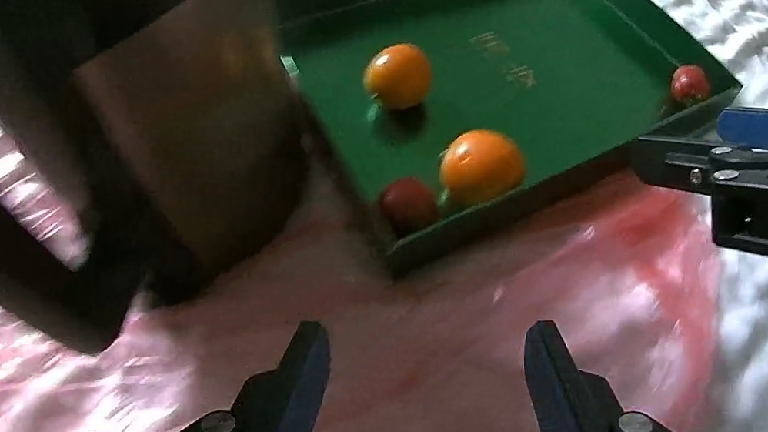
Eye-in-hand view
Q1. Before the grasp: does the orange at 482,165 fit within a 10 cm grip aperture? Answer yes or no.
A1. Yes.

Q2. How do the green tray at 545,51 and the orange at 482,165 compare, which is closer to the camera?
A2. The orange.

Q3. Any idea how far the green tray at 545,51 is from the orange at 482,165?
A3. Approx. 15.6 cm.

